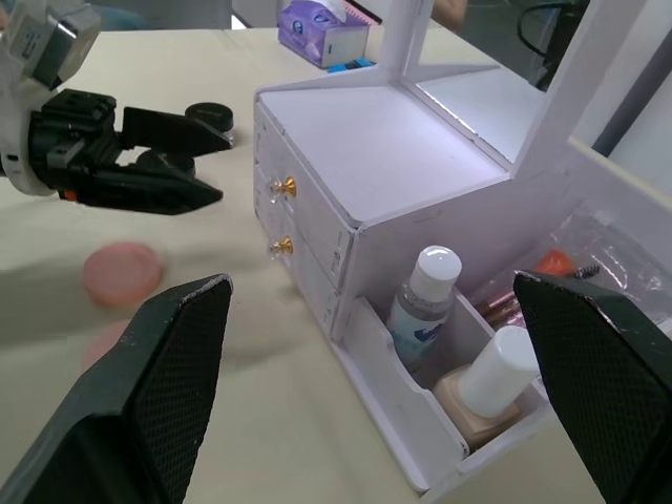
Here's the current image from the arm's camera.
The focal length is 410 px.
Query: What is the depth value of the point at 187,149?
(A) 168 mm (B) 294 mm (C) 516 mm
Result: B
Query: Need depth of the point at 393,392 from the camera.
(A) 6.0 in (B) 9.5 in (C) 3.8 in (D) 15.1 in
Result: B
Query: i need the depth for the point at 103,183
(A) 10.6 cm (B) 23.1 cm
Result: B
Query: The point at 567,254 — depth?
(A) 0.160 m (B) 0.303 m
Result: B
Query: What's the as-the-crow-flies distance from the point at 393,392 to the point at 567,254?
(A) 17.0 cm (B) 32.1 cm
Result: A
